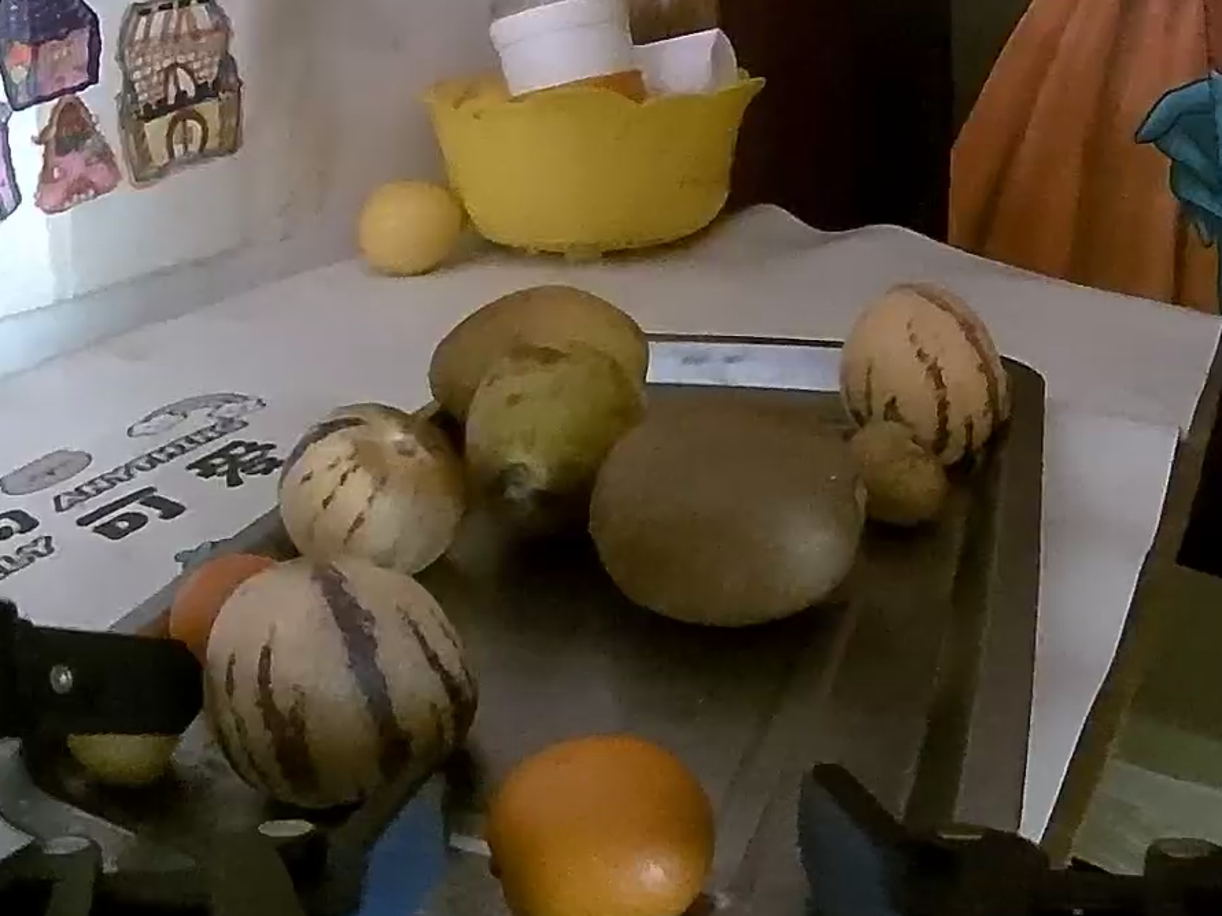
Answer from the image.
Query: Depth-wise, which is further back, the striped melon seen at <340, 687> or the yellow bowl?
Result: the yellow bowl
Query: Estimate the camera's range to the dark metal tray.
Result: 21.7 cm
Query: Estimate the distance that separates the yellow bowl seen at <578, 167> and the orange seen at <600, 830>.
Result: 46.2 cm
